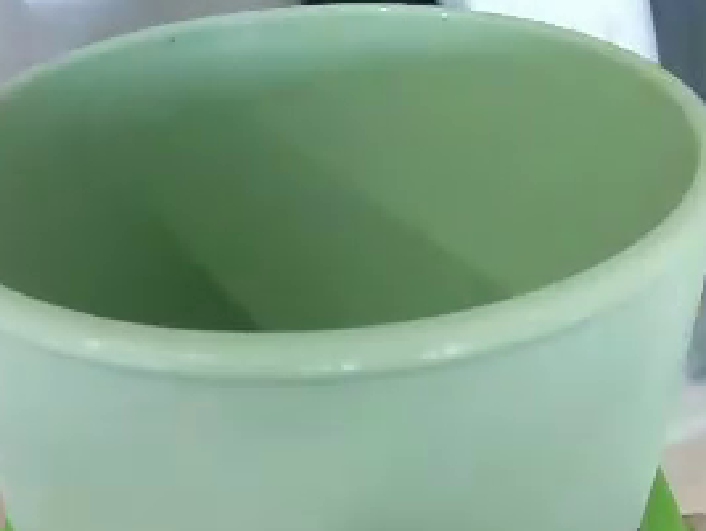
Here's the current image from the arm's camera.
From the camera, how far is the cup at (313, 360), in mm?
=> ~70 millimetres
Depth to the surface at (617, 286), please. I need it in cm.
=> ~7.6 centimetres
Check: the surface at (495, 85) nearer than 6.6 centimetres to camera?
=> No
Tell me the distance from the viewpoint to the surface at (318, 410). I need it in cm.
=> ~7.2 centimetres
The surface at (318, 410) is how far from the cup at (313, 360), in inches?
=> ~0.2 inches
